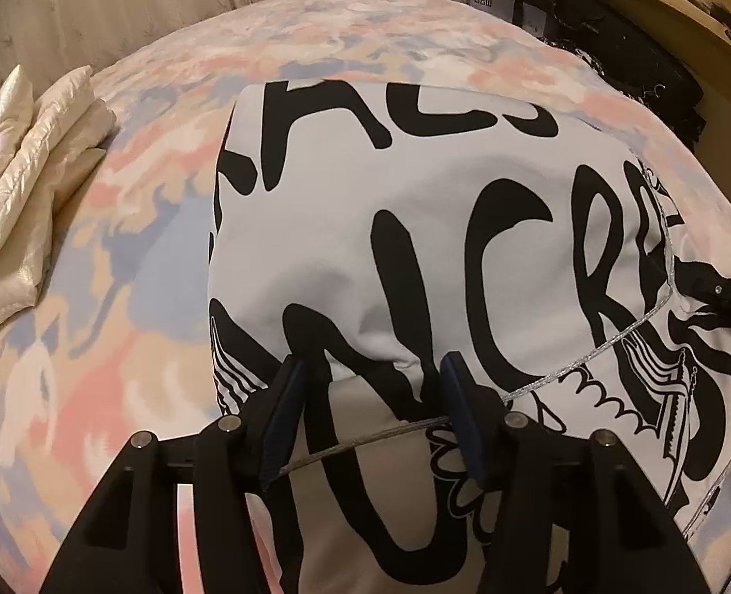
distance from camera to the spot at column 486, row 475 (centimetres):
6.5
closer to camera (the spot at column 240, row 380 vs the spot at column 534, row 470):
spot at column 534, row 470
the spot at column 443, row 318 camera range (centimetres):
12.6
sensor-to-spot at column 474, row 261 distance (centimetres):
12.6
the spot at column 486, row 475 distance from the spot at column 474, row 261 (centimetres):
8.6
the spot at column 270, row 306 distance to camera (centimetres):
12.4
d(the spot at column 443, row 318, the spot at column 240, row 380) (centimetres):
9.3
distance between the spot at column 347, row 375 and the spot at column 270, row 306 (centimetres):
4.1
